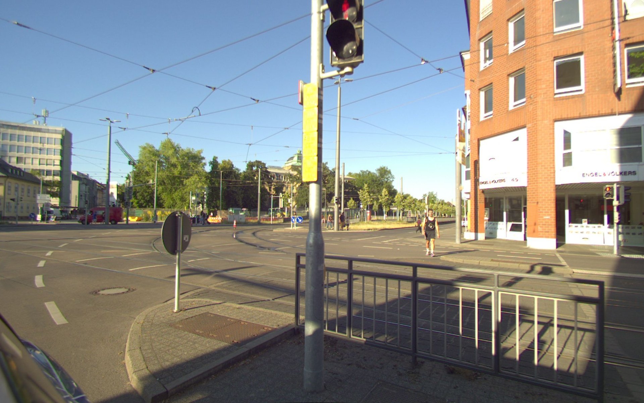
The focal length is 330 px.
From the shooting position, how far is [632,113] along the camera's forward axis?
1597 cm

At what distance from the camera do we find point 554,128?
691 inches

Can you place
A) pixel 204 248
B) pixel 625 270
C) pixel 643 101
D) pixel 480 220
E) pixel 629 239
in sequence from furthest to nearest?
pixel 480 220, pixel 629 239, pixel 643 101, pixel 204 248, pixel 625 270

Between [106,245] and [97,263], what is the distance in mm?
6354

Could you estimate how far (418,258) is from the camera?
466 inches

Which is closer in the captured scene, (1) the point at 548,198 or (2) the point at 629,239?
(1) the point at 548,198

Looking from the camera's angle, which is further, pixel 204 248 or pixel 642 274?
pixel 204 248

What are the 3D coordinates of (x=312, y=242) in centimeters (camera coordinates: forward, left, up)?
(1899, 28, -233)

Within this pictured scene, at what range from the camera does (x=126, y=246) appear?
15.0 m

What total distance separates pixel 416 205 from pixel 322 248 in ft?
220

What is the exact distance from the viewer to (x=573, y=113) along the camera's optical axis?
17.0 m

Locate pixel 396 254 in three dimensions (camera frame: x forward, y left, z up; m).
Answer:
(13.48, -3.20, -2.10)

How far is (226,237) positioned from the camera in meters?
21.9

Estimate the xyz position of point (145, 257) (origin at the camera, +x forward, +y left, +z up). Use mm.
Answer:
(11099, 5691, -1840)

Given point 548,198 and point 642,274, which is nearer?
point 642,274

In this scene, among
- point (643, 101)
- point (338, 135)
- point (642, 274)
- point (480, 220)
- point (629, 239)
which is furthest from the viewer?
point (480, 220)

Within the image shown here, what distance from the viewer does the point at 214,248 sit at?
14.7 metres

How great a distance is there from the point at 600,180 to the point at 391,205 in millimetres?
55309

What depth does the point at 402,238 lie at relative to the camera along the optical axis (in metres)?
25.2

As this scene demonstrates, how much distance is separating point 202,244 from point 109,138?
40.0m

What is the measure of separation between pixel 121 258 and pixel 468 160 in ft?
133

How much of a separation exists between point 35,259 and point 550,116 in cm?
2309

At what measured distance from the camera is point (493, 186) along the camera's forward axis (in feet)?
65.3
